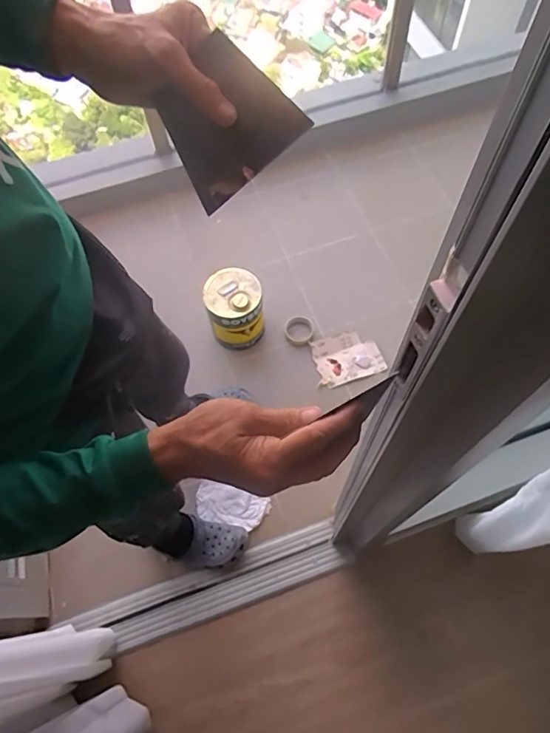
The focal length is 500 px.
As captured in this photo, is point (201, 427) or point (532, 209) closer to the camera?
point (201, 427)

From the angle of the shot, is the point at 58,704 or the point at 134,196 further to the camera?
the point at 134,196

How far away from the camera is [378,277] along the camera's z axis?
1574 millimetres

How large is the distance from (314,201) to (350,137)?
396 millimetres

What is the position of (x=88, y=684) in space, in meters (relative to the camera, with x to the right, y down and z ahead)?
(-0.401, 0.684, 1.075)

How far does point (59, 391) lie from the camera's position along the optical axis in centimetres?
47.9

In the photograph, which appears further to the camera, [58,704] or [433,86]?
[433,86]

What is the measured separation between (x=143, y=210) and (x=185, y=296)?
1.177 feet

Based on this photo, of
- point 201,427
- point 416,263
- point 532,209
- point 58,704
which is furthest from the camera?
point 416,263

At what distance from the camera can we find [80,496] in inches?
14.13

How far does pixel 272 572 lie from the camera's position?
3.845 ft

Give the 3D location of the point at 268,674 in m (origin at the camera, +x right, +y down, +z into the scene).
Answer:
(-0.013, 0.649, 1.052)

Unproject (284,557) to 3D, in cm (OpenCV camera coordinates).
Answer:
(2.4, 45.5, 119.1)

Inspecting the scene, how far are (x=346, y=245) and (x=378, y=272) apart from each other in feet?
0.472

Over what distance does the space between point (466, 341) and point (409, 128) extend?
1.349 m

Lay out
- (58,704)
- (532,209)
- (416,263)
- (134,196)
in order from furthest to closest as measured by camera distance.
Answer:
(134,196), (416,263), (58,704), (532,209)

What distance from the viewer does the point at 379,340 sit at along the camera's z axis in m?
1.463

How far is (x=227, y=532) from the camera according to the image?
1.195 m

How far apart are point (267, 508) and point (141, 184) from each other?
1.181 m

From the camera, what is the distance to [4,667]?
712mm

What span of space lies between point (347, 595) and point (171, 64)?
43.19 inches

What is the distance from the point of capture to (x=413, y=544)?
3.910 ft

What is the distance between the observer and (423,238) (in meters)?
1.590
